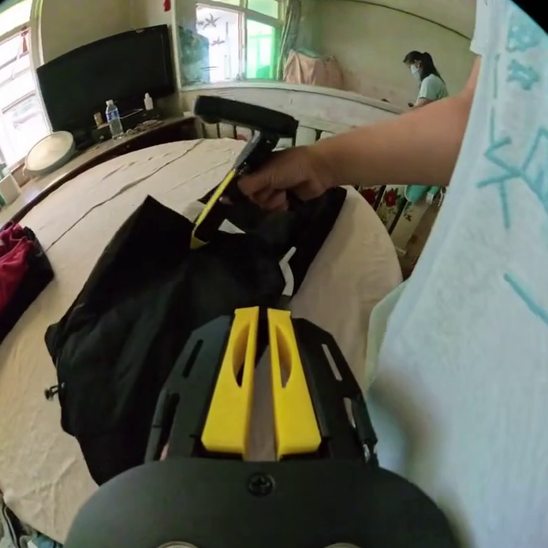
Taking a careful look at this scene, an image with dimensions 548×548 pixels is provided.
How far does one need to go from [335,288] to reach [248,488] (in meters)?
0.396

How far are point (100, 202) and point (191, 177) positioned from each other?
34.5 cm

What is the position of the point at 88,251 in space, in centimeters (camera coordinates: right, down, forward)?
(-48.2, -8.0, 45.9)

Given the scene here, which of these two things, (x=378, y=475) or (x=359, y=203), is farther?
(x=359, y=203)

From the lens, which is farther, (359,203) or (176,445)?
(359,203)

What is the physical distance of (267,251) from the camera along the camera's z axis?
0.373 m

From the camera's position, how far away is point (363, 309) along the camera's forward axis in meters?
0.386

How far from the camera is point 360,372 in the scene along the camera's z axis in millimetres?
303

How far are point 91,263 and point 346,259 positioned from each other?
60.3 cm

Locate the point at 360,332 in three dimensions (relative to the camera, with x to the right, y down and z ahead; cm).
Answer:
(15.1, 9.6, 35.5)

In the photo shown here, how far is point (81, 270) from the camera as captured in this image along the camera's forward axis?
415 millimetres

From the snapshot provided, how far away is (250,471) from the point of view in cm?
4.0

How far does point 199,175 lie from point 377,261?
2.118 feet

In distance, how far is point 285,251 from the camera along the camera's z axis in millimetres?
398

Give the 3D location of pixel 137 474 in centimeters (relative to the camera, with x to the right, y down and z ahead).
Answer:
(-3.6, 5.1, 3.4)

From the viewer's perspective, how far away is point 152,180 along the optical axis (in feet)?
2.374

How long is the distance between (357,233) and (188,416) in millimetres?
558

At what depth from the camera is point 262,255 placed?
363 mm

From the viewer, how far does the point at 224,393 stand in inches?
2.67

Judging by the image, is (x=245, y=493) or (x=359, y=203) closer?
(x=245, y=493)

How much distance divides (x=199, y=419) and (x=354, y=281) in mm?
418
